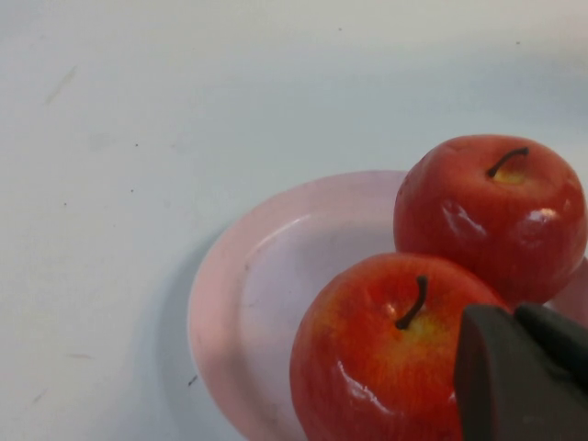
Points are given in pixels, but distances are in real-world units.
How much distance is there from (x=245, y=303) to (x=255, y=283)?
0.56 inches

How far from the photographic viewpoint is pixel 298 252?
30.9 centimetres

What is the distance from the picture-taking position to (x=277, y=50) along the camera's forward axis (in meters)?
0.490

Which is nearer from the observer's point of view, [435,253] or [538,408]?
[538,408]

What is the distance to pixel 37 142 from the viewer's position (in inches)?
16.52

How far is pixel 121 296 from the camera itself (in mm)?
302

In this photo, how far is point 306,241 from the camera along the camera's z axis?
0.315 m

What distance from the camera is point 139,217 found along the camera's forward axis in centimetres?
34.8

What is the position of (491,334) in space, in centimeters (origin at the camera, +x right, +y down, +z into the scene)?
(3.4, 1.8, 9.4)

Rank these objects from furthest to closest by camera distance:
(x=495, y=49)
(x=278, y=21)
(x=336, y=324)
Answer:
(x=278, y=21) > (x=495, y=49) > (x=336, y=324)

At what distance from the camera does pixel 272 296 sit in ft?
0.945

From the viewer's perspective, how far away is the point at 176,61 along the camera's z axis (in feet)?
1.619

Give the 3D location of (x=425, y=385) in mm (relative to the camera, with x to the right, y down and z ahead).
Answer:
(39, 46, 163)

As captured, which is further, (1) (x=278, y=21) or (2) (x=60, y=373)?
(1) (x=278, y=21)

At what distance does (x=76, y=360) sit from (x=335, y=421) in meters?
0.159

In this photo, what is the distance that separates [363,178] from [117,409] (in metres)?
0.182

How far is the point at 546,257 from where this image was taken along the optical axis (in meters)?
0.214

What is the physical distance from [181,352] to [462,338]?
0.187 meters

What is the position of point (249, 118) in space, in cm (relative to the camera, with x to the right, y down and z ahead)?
(-3.1, -8.3, 41.7)

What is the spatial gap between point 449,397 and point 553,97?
1.025 ft

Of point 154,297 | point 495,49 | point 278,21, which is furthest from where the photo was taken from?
point 278,21

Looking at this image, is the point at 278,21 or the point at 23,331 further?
the point at 278,21

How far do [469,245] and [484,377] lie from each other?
14.4 cm
